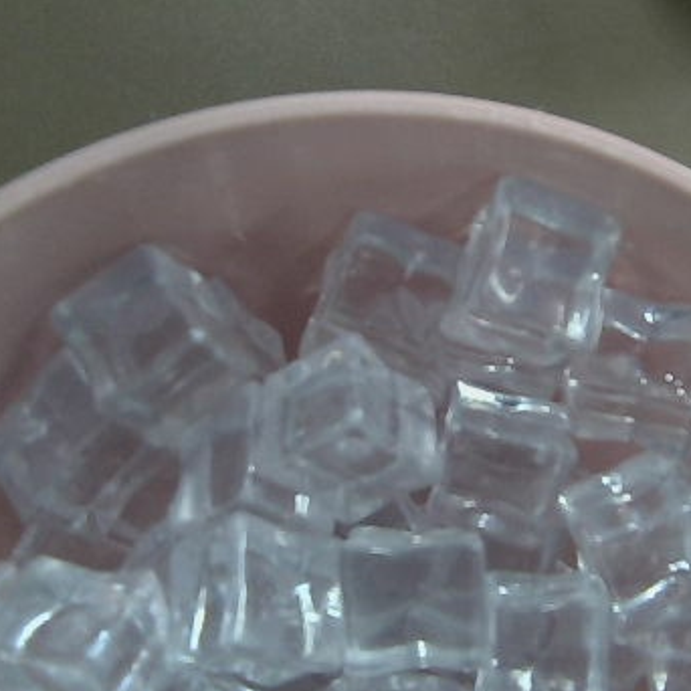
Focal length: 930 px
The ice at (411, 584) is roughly one inch across.
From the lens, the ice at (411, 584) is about six inches away.
